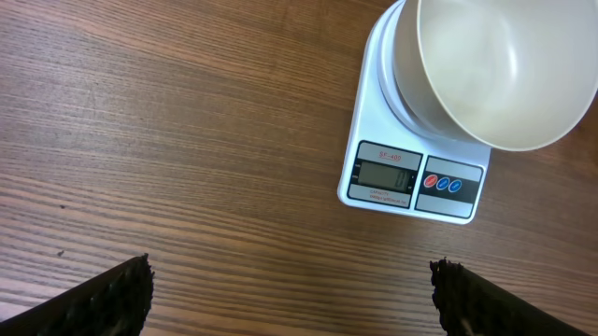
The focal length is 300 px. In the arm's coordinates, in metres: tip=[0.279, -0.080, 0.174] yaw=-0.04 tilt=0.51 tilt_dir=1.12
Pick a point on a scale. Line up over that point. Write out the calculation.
Scale: pixel (414, 172)
Spot straight below the gripper: (253, 206)
Gap right in the picture: about 0.151 m
Gap up in the picture: about 0.032 m
Picture right, in the arm's axes = (cos(yaw), sin(yaw)) = (cos(-0.04), sin(-0.04)) = (0.999, -0.040)
Picture up, in the arm's axes = (-sin(yaw), cos(yaw)) = (0.040, 0.999)
Move = gap right * picture right + gap up * picture up = 0.151 * (0.999, -0.040) + 0.032 * (0.040, 0.999) = (0.152, 0.026) m
New position = tip + move = (0.279, -0.080) + (0.152, 0.026) = (0.431, -0.054) m
Length of the move = sqrt(0.152^2 + 0.026^2) = 0.154 m
Already lined up (within 0.02 m)? 0.154 >= 0.02, so no
